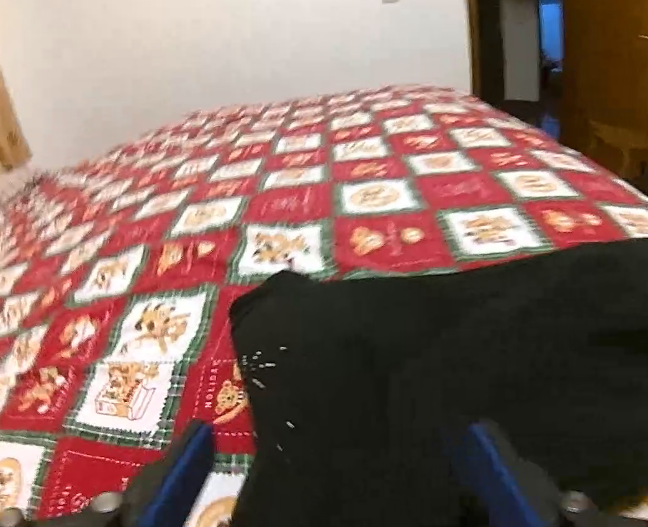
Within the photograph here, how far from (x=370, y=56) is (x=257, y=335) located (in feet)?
6.734

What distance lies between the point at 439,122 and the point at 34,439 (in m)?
0.712

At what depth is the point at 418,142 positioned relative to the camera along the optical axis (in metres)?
0.559

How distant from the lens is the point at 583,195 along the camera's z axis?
1.198 ft

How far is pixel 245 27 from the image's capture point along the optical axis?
1.702 m

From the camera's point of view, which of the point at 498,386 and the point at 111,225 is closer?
the point at 498,386

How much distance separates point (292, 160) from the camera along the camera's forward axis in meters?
0.566

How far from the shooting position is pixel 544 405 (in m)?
0.137

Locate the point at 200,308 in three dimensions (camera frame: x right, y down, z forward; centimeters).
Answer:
(-9.8, 3.4, 28.9)

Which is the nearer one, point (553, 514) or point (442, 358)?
point (553, 514)

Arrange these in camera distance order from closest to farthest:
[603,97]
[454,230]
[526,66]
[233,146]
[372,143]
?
1. [454,230]
2. [372,143]
3. [233,146]
4. [603,97]
5. [526,66]

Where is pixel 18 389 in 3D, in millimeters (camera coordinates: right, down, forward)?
(-275, 98, 244)

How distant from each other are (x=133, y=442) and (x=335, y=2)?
7.003 ft

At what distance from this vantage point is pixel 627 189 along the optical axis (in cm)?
38.1

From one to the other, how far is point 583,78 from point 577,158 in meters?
2.102

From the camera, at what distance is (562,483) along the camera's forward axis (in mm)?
108

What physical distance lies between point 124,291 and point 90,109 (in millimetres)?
2016

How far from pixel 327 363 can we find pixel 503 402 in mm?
81

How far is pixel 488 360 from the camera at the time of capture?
0.157 meters

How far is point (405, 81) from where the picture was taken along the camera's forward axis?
76.33 inches

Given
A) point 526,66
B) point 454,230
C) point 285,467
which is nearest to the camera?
point 285,467

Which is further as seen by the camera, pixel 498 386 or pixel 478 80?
pixel 478 80

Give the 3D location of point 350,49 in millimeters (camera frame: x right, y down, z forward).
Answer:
(128, -1172, 1831)
